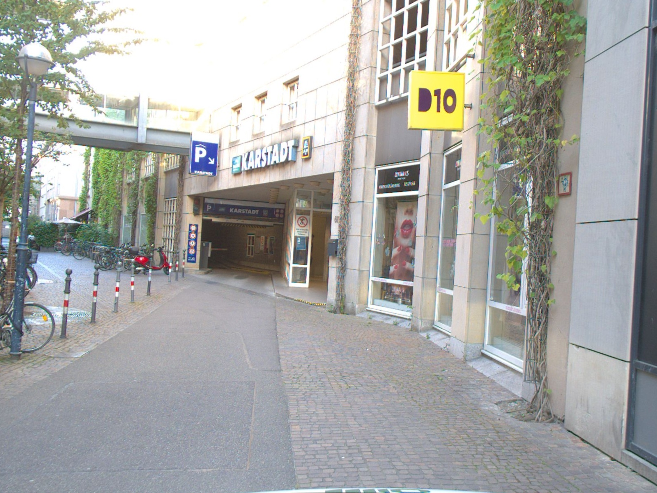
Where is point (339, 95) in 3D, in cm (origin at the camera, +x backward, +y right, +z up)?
(-1643, 28, 356)

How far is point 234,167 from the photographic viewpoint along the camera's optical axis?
2316 cm

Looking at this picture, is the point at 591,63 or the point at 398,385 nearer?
the point at 591,63

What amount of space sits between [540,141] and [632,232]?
168 centimetres

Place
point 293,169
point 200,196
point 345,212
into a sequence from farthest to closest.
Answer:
1. point 200,196
2. point 293,169
3. point 345,212

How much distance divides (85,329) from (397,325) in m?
5.92

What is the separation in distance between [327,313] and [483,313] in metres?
6.21

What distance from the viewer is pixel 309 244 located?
1047 inches

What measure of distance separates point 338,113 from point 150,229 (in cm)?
2014

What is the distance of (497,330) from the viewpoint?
947 centimetres

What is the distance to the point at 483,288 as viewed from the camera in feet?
31.0

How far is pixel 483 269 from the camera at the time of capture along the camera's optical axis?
945 centimetres

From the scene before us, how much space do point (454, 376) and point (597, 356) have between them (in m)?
2.96

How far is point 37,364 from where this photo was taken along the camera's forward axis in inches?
341

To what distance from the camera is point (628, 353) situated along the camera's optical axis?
489 cm

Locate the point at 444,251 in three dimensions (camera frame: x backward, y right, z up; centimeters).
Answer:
(-1233, 215, -9)

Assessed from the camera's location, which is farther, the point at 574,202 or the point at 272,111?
the point at 272,111

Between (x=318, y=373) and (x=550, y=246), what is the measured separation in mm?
3069

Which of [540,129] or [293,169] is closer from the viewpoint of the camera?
[540,129]

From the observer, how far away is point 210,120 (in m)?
26.3

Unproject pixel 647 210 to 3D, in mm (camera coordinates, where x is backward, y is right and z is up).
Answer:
(-4769, 2316, 251)

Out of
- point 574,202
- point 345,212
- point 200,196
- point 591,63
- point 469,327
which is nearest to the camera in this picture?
point 591,63

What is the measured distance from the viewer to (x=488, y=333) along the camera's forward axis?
9.30 m
